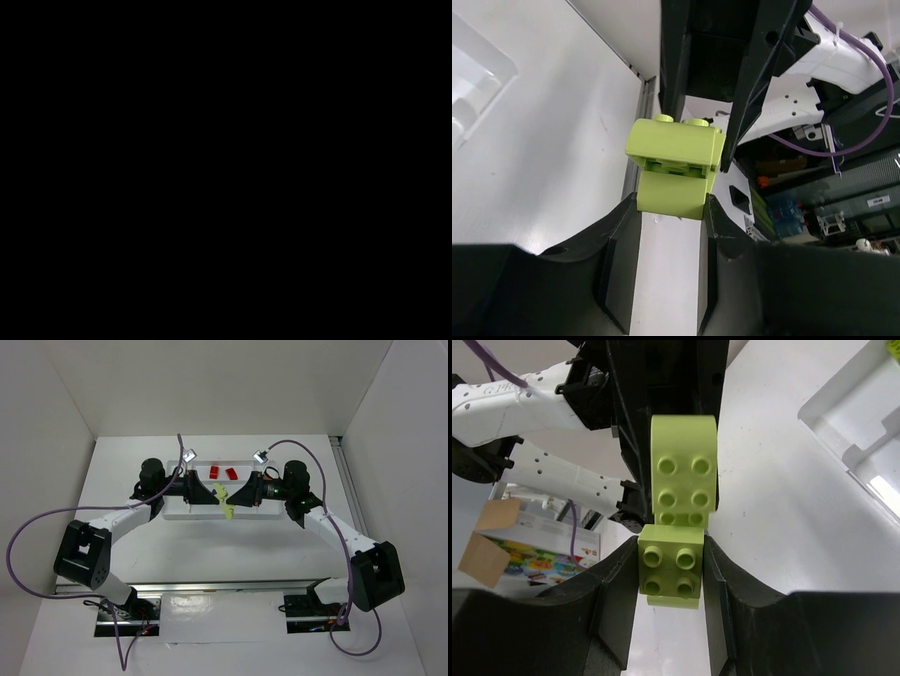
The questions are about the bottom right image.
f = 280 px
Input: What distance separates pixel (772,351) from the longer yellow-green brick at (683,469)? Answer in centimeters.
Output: Approx. 54.8 centimeters
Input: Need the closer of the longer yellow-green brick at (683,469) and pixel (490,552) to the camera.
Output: The longer yellow-green brick at (683,469)
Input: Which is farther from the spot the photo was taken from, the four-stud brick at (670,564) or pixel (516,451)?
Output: Pixel (516,451)
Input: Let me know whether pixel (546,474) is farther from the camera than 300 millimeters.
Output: Yes
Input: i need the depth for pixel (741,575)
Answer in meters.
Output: Approx. 0.090 meters
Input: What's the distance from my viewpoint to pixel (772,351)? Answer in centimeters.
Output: Approx. 55.4 centimeters
